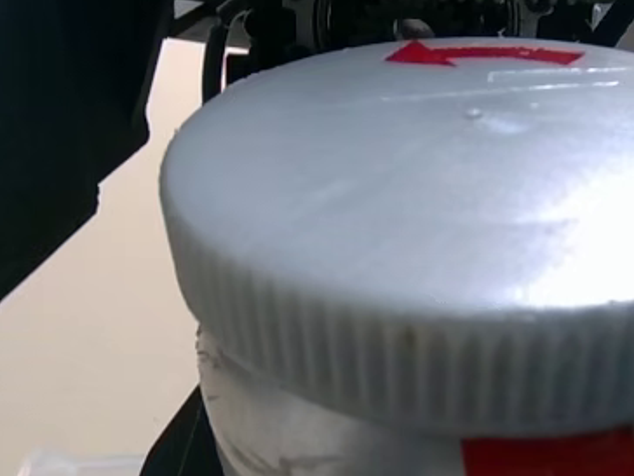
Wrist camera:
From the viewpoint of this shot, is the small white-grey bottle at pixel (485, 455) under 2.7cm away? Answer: No.
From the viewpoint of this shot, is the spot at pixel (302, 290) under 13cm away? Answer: Yes.
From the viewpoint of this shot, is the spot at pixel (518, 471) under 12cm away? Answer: Yes.
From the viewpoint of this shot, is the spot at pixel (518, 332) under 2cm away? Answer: No.
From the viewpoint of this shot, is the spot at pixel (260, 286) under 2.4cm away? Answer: No.
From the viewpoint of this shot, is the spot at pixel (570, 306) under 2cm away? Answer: No.
